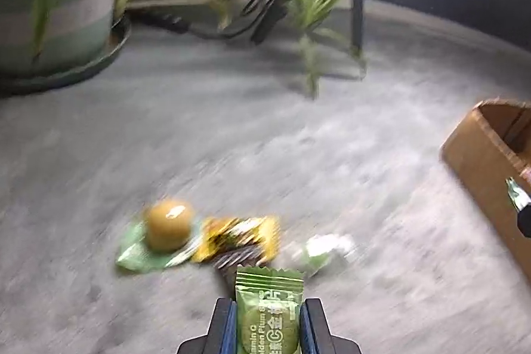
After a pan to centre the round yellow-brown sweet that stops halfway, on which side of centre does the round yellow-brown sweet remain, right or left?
left
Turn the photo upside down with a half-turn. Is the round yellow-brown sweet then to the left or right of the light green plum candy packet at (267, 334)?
right
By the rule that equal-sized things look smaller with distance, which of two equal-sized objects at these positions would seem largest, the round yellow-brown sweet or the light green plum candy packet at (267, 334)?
the light green plum candy packet
